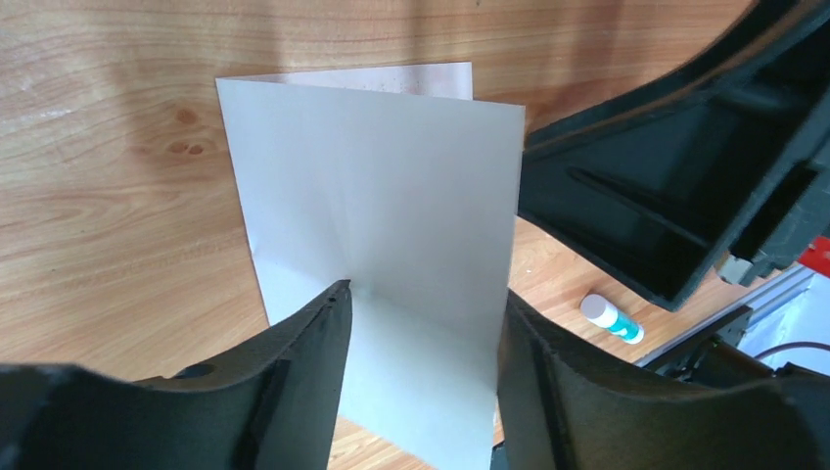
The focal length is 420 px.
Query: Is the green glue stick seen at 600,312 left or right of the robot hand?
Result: To center on the green glue stick seen at 600,312, the arm must translate right.
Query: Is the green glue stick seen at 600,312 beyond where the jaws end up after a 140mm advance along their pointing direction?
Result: No.
